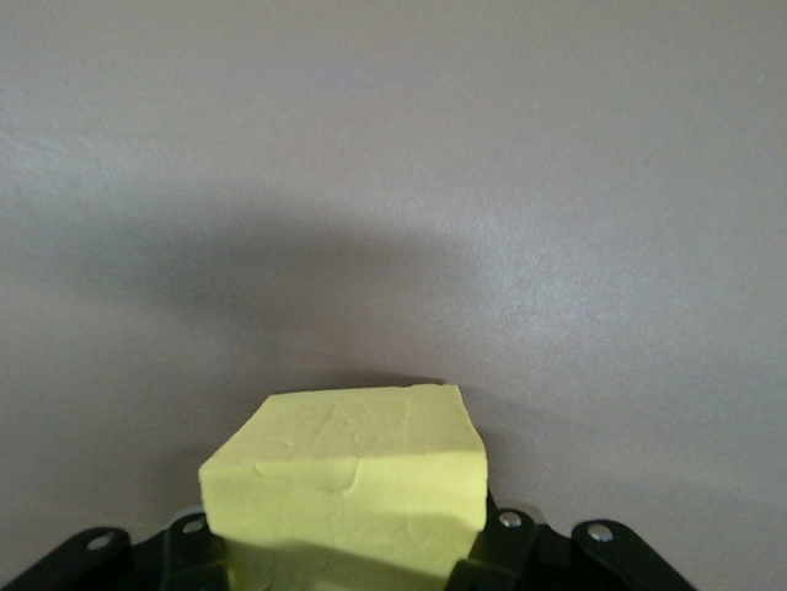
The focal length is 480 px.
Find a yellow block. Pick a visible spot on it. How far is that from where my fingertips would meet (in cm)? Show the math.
Where the fingertips would meet: at (365, 470), depth ≈ 16.4 cm
Yellow block: at (342, 489), depth ≈ 10.1 cm
Forward = object depth - fingertip depth = 10.1 - 16.4 = -6.3 cm
Right of the fingertips ≈ -0.1 cm
Down from the fingertips ≈ -1.9 cm
Total distance = √(forward² + right² + down²) = √((-6.3)² + (-0.1)² + (-1.9)²) = 6.6 cm
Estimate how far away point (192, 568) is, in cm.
9.1
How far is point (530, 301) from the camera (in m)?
0.165
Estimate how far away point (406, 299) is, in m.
0.165
